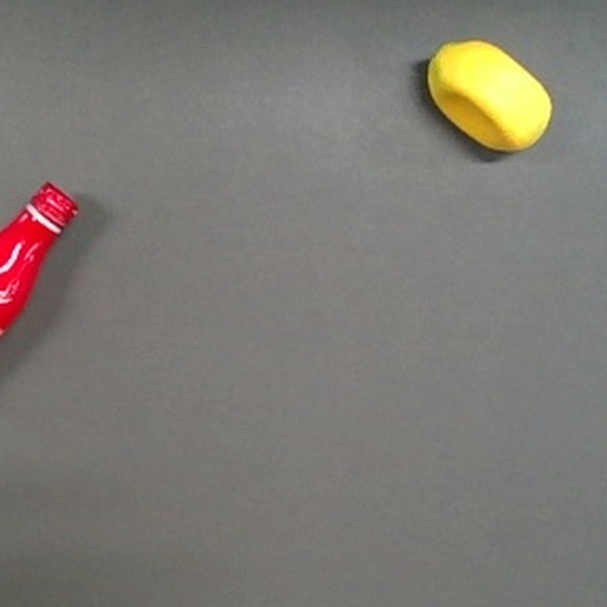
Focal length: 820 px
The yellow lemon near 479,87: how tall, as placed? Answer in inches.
2.1 inches

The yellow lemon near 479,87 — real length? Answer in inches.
3.3 inches

